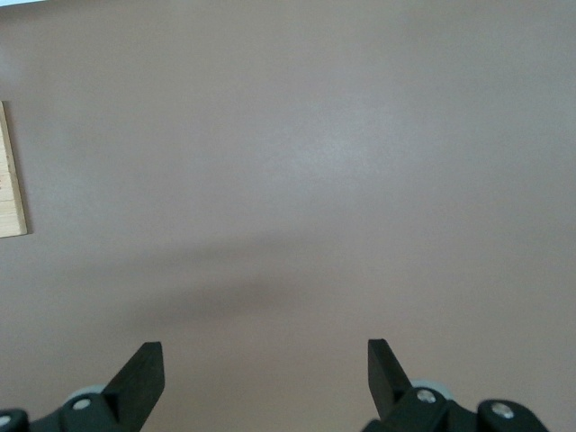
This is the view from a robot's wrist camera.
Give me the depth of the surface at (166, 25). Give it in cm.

59.8 cm

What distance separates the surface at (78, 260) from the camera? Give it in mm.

631 mm

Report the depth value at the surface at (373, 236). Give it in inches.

24.8 in

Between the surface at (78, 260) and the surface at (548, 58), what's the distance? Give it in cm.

91.1 cm

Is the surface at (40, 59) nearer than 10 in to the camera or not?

no

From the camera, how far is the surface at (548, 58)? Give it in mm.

604 mm

